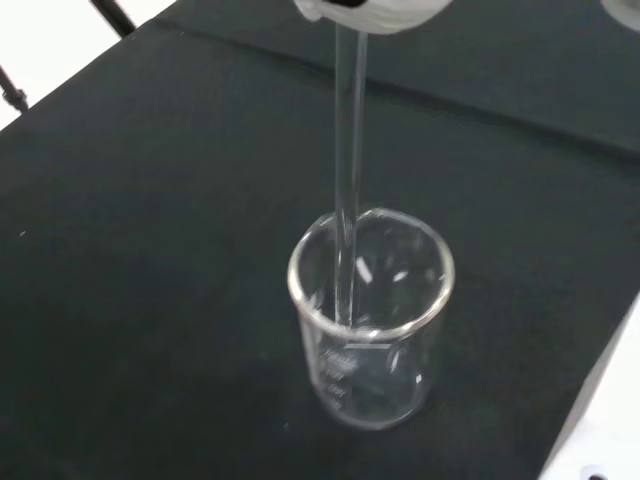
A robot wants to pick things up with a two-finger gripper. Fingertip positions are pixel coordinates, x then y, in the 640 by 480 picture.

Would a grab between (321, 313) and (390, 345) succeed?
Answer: No

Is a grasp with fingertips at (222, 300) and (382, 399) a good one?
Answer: No

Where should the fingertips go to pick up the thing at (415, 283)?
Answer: [[272, 303], [470, 305]]

